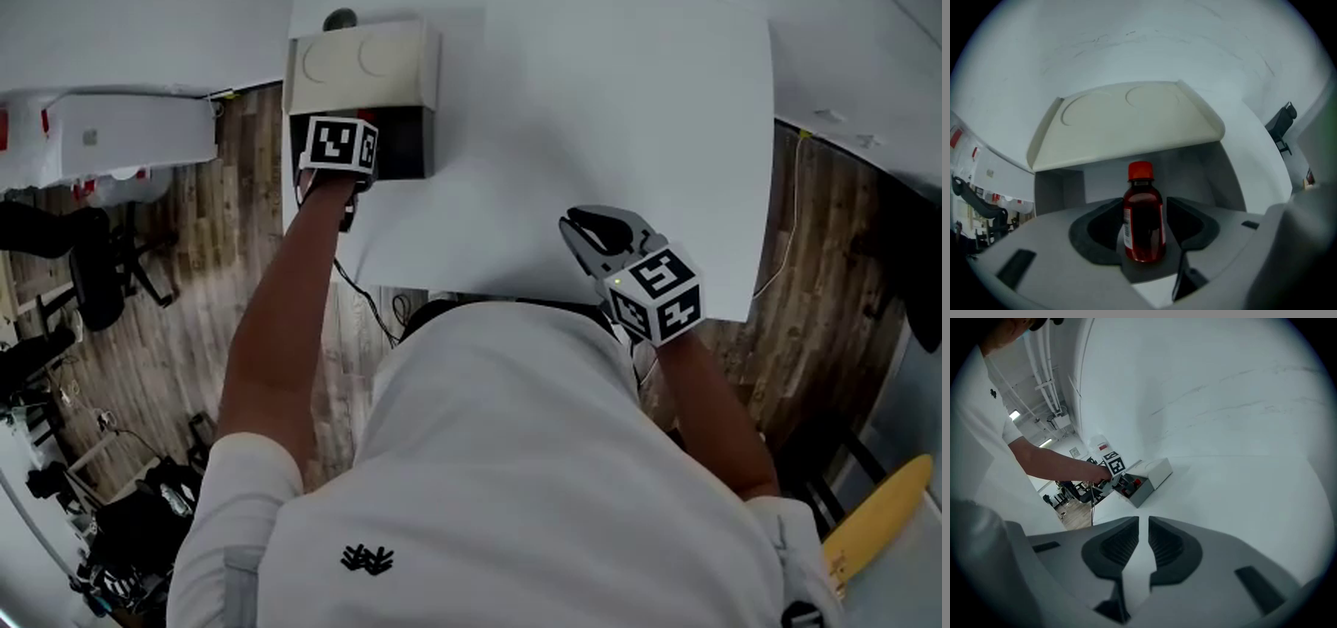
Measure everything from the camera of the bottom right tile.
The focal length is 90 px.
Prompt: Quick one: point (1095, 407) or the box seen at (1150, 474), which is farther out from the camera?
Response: point (1095, 407)

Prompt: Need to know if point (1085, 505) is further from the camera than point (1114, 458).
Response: yes

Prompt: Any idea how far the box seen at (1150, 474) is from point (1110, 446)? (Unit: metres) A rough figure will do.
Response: 1.11

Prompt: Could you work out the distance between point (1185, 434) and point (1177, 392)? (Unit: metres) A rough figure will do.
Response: 0.20

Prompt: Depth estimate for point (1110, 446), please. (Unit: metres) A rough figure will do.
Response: 1.26

